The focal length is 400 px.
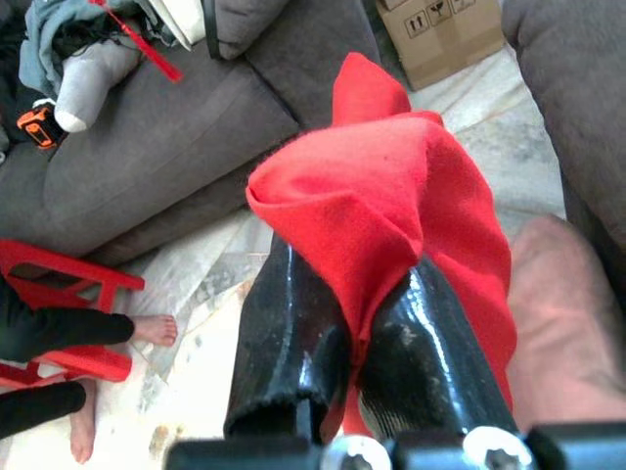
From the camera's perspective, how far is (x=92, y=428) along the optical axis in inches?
42.57

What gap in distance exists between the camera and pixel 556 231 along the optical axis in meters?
0.430

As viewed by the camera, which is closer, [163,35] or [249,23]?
[249,23]

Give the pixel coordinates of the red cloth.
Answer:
[390, 197]

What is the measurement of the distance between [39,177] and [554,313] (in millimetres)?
1188

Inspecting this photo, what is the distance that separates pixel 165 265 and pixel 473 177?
126.1cm

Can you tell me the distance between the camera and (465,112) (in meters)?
0.926

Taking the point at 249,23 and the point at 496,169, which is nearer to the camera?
the point at 249,23

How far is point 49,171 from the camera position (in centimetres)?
101.8

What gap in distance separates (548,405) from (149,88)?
901 millimetres

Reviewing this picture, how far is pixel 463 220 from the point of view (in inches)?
4.26

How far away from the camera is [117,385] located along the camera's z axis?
1122 mm

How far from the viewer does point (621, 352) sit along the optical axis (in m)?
0.363

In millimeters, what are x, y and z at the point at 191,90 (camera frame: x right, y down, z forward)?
(-249, -292, 805)

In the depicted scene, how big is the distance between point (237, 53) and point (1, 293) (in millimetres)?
685

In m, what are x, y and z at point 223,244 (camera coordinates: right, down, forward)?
(-0.263, 0.032, 1.162)

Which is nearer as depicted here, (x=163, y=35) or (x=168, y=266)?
(x=163, y=35)

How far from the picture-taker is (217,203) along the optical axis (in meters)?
1.054
